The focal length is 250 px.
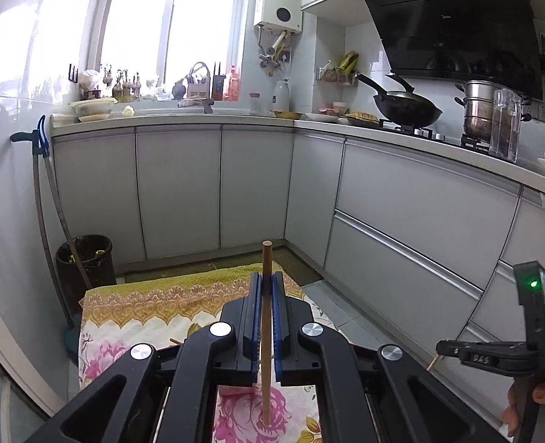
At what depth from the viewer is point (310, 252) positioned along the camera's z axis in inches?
52.97

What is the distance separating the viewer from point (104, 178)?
0.932m

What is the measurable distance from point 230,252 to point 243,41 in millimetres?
1443

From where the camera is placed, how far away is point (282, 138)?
4.254 ft

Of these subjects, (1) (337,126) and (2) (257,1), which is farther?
(2) (257,1)

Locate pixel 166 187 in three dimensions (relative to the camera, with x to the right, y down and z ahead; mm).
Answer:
(-489, -157, 1099)

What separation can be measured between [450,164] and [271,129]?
0.883m

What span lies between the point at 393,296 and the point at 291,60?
172.4 centimetres

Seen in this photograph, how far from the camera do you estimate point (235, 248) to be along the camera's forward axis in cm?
142.5

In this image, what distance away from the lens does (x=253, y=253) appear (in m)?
1.508

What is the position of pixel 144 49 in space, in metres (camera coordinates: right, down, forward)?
(-0.878, -1.183, 1.291)

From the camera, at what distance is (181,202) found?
45.86 inches

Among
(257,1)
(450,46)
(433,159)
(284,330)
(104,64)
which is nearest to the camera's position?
(284,330)

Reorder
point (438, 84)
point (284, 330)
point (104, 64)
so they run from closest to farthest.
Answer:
point (284, 330) → point (438, 84) → point (104, 64)

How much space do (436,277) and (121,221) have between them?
1309 mm

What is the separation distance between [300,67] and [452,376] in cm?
197.3

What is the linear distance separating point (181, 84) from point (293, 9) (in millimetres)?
980

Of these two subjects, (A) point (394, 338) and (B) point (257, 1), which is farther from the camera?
(B) point (257, 1)

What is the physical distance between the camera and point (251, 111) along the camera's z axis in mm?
1670

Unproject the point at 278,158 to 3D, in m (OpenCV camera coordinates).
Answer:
(0.034, -0.337, 1.333)

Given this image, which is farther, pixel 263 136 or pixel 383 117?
pixel 383 117

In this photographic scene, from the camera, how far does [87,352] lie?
394mm

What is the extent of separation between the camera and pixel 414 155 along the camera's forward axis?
2.410ft
